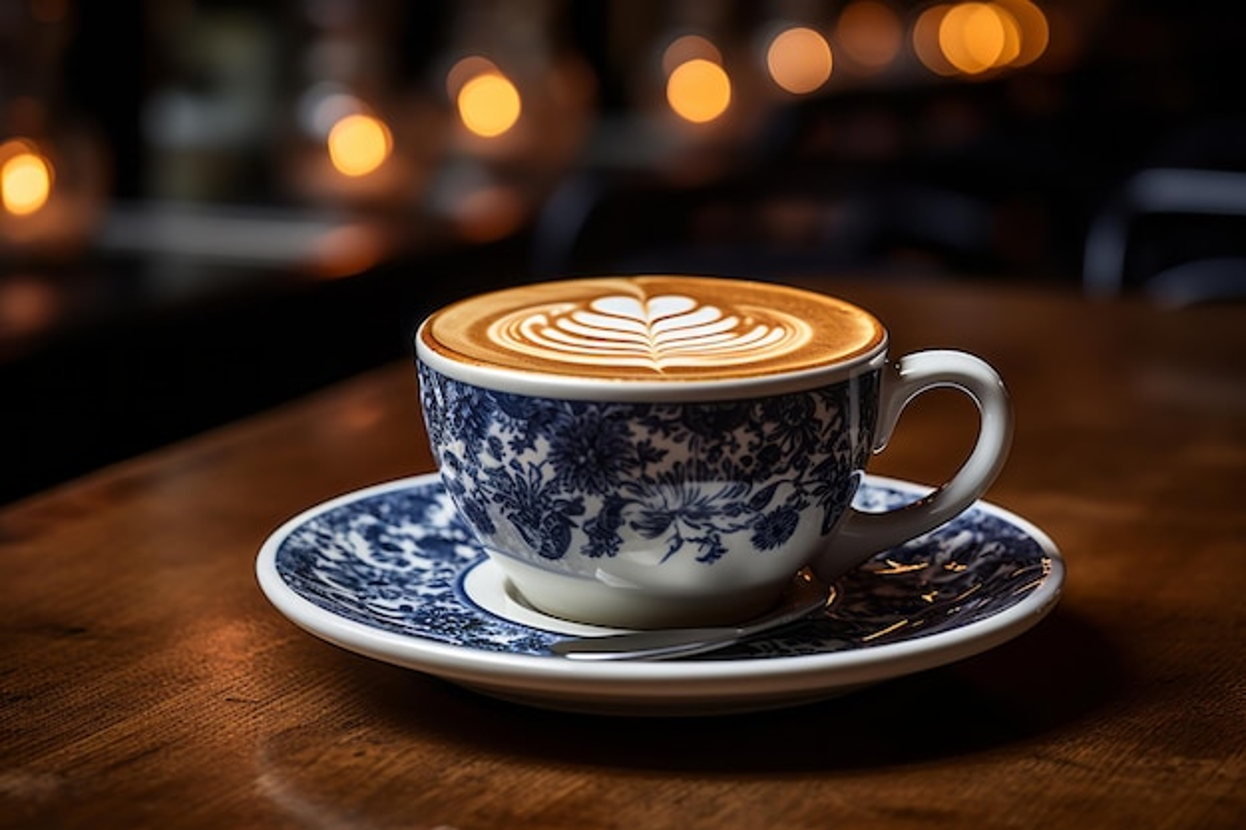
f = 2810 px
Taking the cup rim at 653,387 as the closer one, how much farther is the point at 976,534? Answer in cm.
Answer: 8.3 cm.
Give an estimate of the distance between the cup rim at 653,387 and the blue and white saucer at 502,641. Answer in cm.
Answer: 6.2 cm.
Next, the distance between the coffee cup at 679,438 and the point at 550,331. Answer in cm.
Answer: 5.0 cm.
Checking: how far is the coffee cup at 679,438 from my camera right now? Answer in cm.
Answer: 54.0 cm.
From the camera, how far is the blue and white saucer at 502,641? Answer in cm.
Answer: 55.7 cm.
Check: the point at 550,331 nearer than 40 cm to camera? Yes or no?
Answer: No.
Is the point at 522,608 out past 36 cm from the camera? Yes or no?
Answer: Yes.
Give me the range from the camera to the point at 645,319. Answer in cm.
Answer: 58.5 cm.
